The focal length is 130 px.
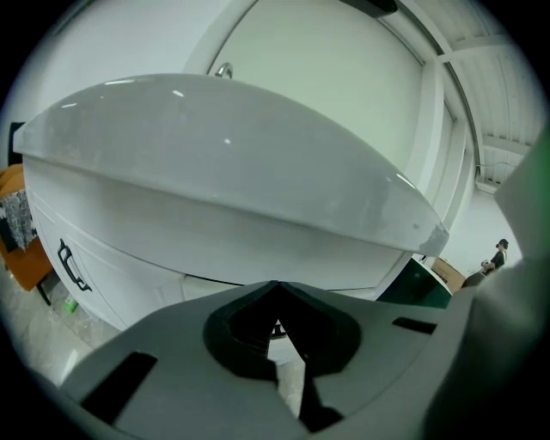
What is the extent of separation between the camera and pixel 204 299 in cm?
7.0
